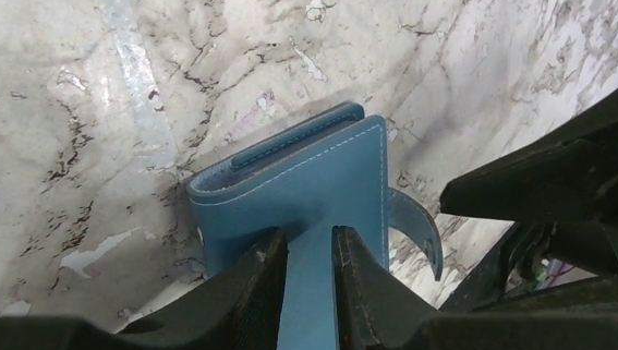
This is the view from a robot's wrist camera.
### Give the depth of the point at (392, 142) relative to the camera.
It's about 20.9 cm away.

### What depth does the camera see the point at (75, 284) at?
The point at (75, 284) sits about 12.3 cm away.

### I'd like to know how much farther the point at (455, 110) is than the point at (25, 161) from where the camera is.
13.6 cm behind.

